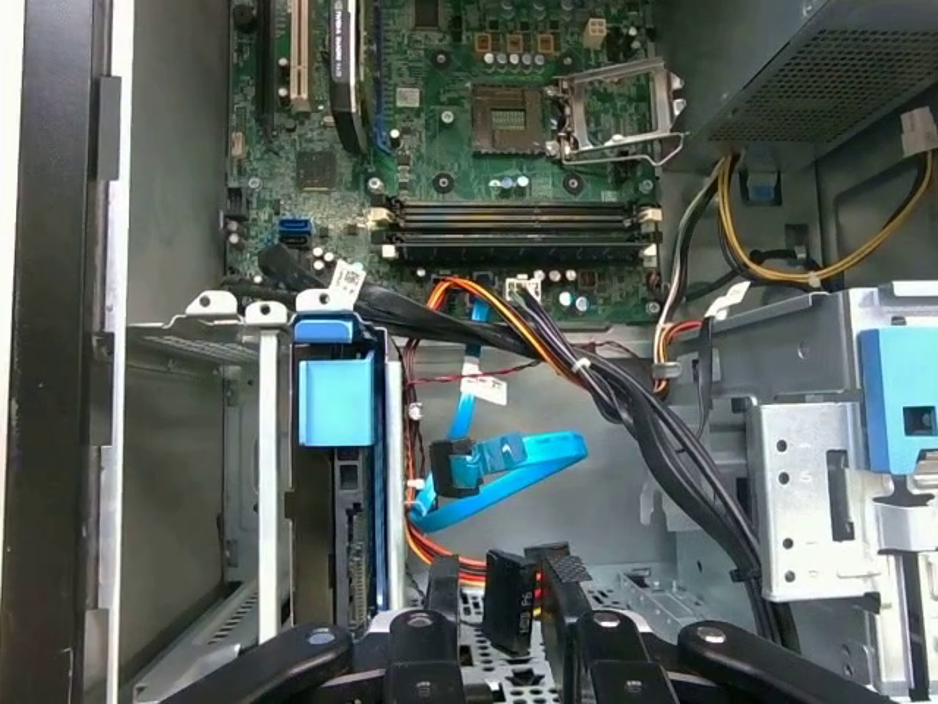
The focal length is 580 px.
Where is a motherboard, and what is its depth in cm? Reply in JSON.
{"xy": [408, 143], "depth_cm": 33.1}
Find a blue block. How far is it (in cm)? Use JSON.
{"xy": [897, 355], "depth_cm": 17.7}
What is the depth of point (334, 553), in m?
0.178
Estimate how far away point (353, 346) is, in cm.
18.8
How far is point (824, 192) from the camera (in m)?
0.352
